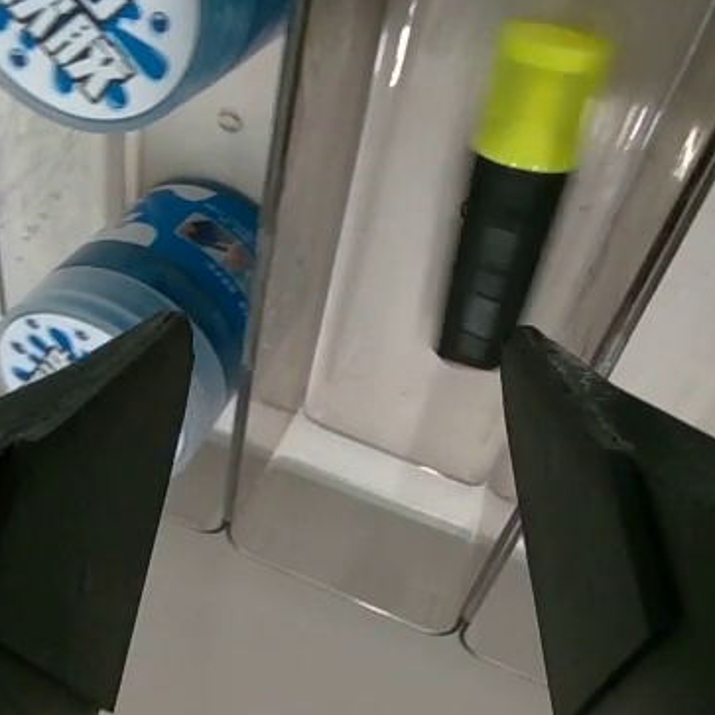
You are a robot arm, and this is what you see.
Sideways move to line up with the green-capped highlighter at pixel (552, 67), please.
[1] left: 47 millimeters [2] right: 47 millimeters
[2] right: 47 millimeters

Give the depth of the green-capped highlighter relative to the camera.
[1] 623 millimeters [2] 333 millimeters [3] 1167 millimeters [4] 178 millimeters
[4] 178 millimeters

